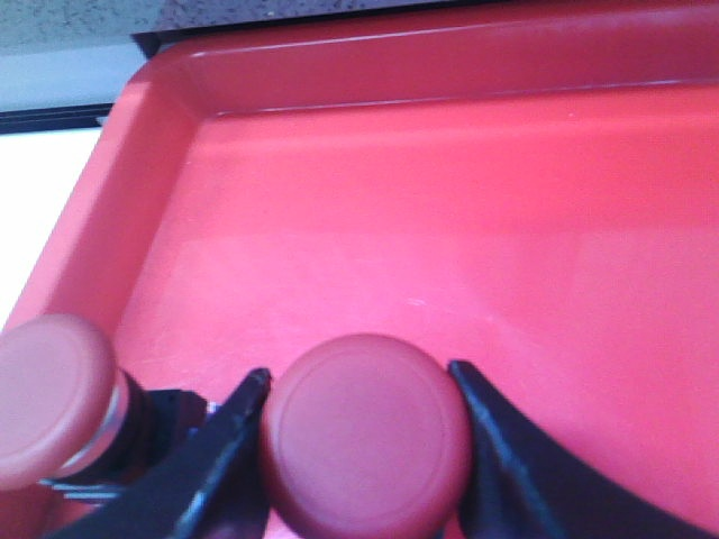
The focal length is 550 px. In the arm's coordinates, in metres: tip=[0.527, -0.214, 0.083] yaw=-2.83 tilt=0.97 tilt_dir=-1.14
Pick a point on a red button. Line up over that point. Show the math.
Red button: pixel (367, 442)
Where the gripper would land: (370, 408)
Error right in the image: about 0.003 m
Error up in the image: about -0.014 m
Image right, in the arm's axes = (cos(yaw), sin(yaw)) = (cos(-2.83), sin(-2.83)) = (-0.952, -0.307)
Image up, in the arm's axes = (-sin(yaw), cos(yaw)) = (0.307, -0.952)
Move = error right * image right + error up * image up = 0.003 * (-0.952, -0.307) + (-0.014) * (0.307, -0.952) = (-0.007, 0.012) m
Target = tip + move = (0.527, -0.214) + (-0.007, 0.012) = (0.520, -0.202) m
Distance to move = sqrt((-0.007)^2 + 0.012^2) = 0.014 m
Lined up to begin with (within 0.02 m)? 0.014 < 0.02, so yes
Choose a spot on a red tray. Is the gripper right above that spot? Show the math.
Red tray: pixel (480, 184)
Where the gripper would land: (370, 408)
Error right in the image: about 0.036 m
Error up in the image: about 0.108 m
Image right, in the arm's axes = (cos(yaw), sin(yaw)) = (cos(-2.83), sin(-2.83)) = (-0.952, -0.307)
Image up, in the arm's axes = (-sin(yaw), cos(yaw)) = (0.307, -0.952)
Move = error right * image right + error up * image up = 0.036 * (-0.952, -0.307) + 0.108 * (0.307, -0.952) = (-0.001, -0.114) m
Target = tip + move = (0.527, -0.214) + (-0.001, -0.114) = (0.526, -0.328) m
Distance to move = sqrt((-0.001)^2 + (-0.114)^2) = 0.114 m
Lined up (within 0.02 m)? 0.114 >= 0.02, so no
